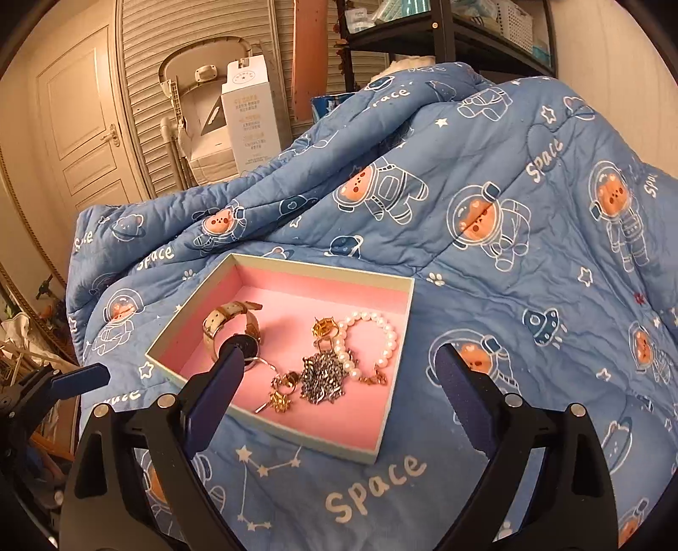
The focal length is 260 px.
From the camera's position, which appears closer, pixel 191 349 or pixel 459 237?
pixel 191 349

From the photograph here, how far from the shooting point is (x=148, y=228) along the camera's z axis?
30.3 centimetres

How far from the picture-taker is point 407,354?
21.3 cm

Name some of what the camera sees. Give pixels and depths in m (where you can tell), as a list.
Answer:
- pearl bracelet (373, 335)
- beige-strapped watch (231, 329): 0.252 m

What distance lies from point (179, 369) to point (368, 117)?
0.378 meters

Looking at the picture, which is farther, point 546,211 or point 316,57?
point 316,57

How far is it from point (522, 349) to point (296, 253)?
287 millimetres

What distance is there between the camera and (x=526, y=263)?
0.238 metres

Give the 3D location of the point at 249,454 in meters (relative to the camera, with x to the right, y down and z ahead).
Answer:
(-0.066, 0.134, 0.151)

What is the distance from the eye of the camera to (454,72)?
0.342 meters

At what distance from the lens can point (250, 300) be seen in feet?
0.930

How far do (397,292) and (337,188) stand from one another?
16.1cm

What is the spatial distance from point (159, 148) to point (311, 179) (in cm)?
129.4

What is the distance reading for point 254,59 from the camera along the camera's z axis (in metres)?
0.424

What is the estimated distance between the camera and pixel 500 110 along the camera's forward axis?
209 mm

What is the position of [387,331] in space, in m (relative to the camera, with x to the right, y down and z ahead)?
(0.045, 0.053, 0.232)

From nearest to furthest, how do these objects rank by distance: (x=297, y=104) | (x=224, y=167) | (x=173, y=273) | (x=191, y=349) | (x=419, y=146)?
(x=191, y=349) → (x=419, y=146) → (x=173, y=273) → (x=297, y=104) → (x=224, y=167)

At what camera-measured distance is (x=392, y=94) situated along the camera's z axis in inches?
12.16
